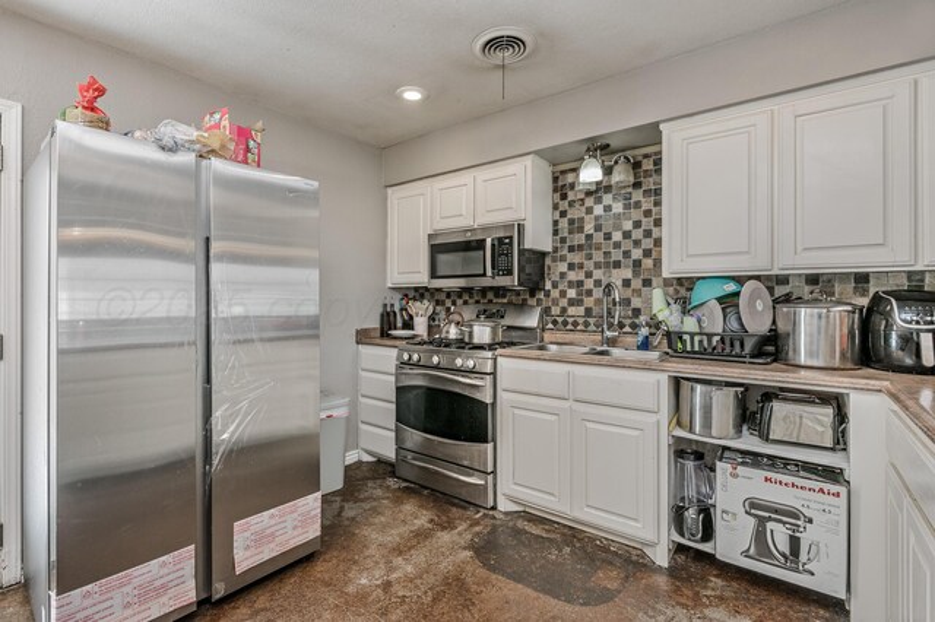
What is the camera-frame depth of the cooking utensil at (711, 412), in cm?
198.4
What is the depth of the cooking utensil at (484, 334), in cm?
286.9
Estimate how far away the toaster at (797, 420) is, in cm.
182.5
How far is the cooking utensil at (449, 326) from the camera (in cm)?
302.1
